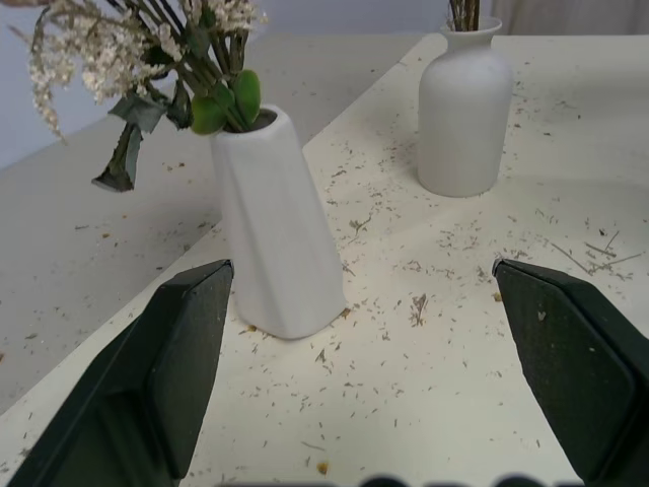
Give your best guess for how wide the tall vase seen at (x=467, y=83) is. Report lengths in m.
About 0.070 m
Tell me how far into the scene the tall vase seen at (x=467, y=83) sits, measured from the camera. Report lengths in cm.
About 30.1 cm
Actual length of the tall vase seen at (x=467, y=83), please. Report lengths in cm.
About 13.4 cm
